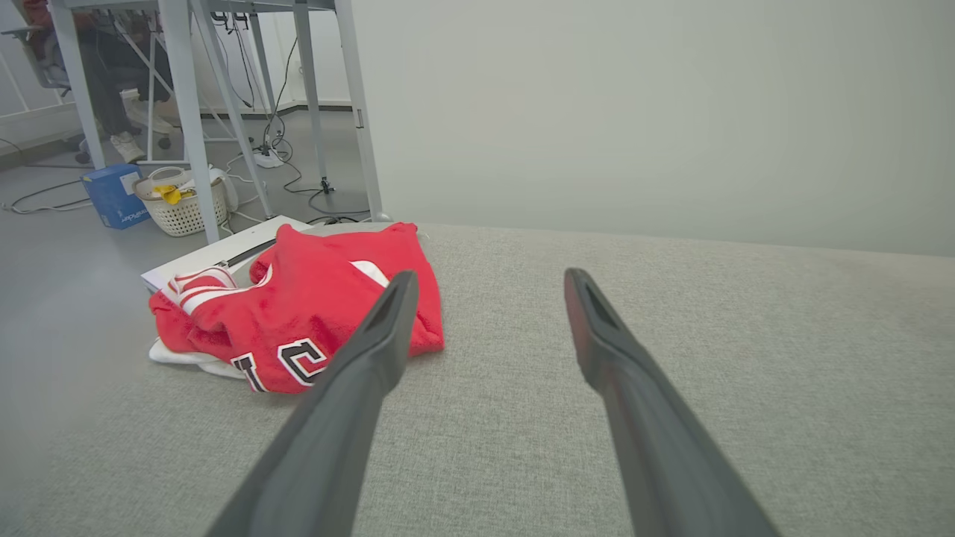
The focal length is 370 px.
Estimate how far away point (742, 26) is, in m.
0.492
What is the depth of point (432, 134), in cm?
63.8
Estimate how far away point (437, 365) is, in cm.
25.2
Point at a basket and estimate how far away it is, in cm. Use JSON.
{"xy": [177, 218], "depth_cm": 104.1}
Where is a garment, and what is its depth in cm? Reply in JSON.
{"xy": [273, 327], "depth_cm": 21.8}
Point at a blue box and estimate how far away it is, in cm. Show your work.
Position in the image: (107, 183)
Opposite edges: (107, 167), (130, 225)
Apparent size = sqrt((130 - 107)^2 + (225 - 167)^2) = 62 px
Actual size ≈ 18.5 cm
Depth = focal length * actual size / apparent size = 370 * 18.5 / 62 = 110.4 cm
